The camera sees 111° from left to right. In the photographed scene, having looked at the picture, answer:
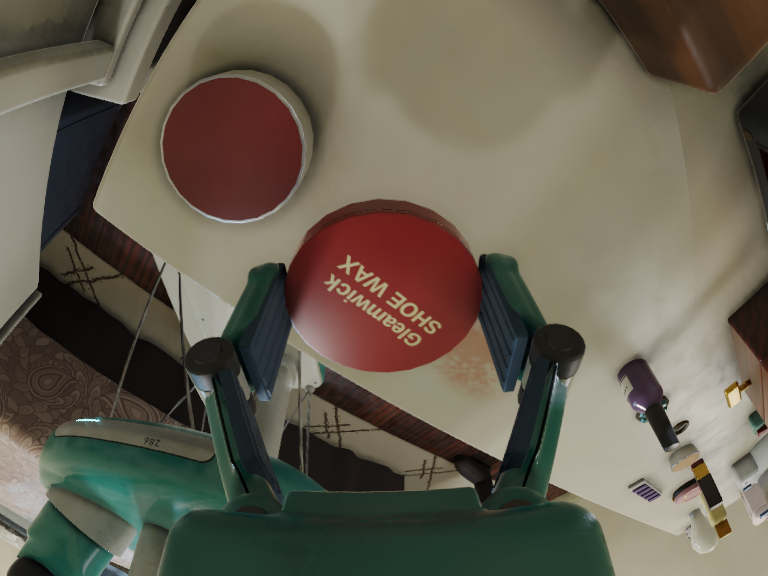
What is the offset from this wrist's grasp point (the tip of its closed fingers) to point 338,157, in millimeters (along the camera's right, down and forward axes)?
(-20, -62, 29)

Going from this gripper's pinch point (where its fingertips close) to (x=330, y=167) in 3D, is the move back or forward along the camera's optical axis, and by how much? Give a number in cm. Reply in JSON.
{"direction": "forward", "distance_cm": 3.2}

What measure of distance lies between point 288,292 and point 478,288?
65mm

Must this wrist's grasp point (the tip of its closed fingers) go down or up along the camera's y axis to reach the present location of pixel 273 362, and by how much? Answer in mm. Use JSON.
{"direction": "down", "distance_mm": 19}

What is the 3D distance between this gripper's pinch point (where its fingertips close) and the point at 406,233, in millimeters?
27

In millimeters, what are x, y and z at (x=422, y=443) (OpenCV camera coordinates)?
(166, 672, 1612)

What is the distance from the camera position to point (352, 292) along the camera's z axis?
0.436 ft

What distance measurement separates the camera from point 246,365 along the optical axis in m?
0.106

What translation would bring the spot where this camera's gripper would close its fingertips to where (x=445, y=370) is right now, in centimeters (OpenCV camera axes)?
(3.9, 4.7, 10.6)

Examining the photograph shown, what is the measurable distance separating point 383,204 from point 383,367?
6.7 cm

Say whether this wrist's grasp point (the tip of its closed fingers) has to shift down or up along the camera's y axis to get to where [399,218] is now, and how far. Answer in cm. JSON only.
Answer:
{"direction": "up", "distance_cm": 2.5}

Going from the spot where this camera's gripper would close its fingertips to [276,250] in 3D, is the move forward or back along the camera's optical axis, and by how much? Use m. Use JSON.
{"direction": "forward", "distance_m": 0.056}

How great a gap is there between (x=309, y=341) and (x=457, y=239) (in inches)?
2.64

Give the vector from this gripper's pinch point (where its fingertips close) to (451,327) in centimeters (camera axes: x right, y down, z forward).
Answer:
(2.5, 1.0, 0.6)

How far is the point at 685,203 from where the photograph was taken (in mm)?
174

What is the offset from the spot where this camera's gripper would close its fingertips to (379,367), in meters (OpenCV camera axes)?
(-0.002, 0.027, 0.018)

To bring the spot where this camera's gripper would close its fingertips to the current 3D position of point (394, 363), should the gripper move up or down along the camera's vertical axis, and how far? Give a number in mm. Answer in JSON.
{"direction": "down", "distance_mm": 25}

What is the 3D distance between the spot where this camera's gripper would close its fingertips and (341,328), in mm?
19

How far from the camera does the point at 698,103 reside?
0.141 meters

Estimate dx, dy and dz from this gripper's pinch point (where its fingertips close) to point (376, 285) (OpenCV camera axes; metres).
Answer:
(-0.002, -0.005, -0.004)
